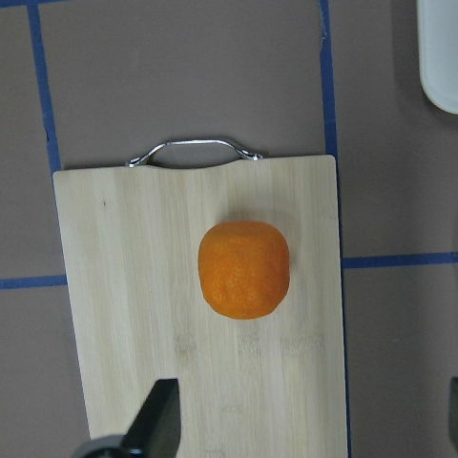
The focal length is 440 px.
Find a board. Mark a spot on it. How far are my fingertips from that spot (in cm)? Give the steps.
Where the fingertips would meet: at (310, 389), depth ~ 16.0 cm
Board: at (261, 382), depth ~ 39.9 cm
Forward = object depth - fingertip depth = 39.9 - 16.0 = 23.9 cm
Right of the fingertips ~ -2.5 cm
Down from the fingertips ~ 7.9 cm
Distance = sqrt(forward**2 + right**2 + down**2) = sqrt(23.9**2 + (-2.5)**2 + 7.9**2) = 25.3 cm
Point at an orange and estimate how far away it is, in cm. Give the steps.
Pixel: (242, 257)
Edge pixels: (242, 221), (246, 319)
Apparent span = sqrt((246 - 242)**2 + (319 - 221)**2) = 98 px
Physical span ~ 7.2 cm
Depth = focal length * physical span / apparent span = 440 * 7.2 / 98 = 32.3 cm
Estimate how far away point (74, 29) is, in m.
0.362
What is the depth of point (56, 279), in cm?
40.3
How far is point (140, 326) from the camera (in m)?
0.394
